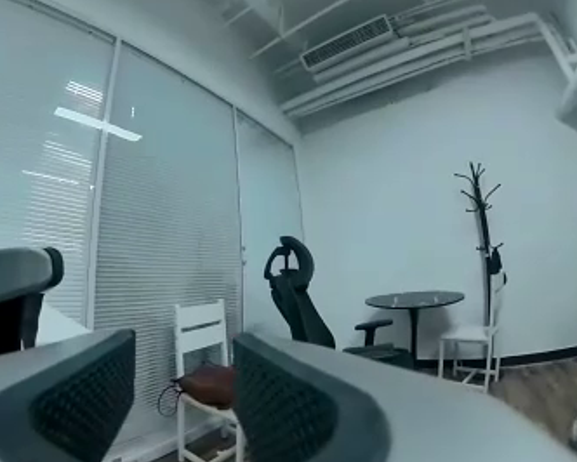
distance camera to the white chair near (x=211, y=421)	4.8 ft.
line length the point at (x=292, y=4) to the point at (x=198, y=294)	8.9 ft.
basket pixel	Not in frame.
